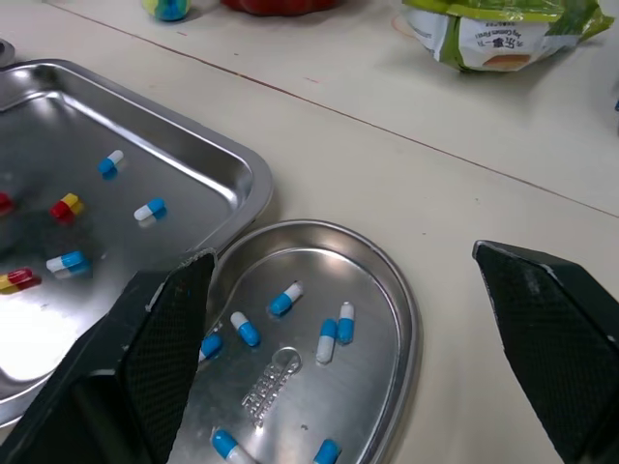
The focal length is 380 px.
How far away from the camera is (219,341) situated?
0.187 metres

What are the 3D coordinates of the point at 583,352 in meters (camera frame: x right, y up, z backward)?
(0.046, -0.020, -0.063)

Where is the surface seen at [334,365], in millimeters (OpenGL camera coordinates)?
(11, -63, -180)

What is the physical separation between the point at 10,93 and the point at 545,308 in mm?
432

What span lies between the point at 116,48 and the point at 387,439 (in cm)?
44.6

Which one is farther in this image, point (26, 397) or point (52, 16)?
point (52, 16)

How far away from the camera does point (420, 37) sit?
0.320 m

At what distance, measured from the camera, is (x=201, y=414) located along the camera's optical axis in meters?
0.165

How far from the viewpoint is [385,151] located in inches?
11.04

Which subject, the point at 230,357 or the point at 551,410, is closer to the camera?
the point at 551,410

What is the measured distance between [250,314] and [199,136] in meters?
0.139

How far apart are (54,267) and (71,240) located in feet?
0.075

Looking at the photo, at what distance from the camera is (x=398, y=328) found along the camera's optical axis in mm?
180

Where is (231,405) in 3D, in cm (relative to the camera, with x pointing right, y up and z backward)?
(-3.6, -7.8, -16.8)

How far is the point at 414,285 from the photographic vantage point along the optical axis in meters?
0.203

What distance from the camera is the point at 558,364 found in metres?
0.070

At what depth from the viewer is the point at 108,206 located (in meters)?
0.254

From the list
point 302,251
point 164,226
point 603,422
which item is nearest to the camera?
point 603,422

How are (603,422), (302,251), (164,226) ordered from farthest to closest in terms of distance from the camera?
(164,226)
(302,251)
(603,422)

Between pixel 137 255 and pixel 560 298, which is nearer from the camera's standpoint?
pixel 560 298

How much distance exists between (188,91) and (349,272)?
242 mm

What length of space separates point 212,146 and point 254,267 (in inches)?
3.97

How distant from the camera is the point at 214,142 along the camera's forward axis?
26.1cm
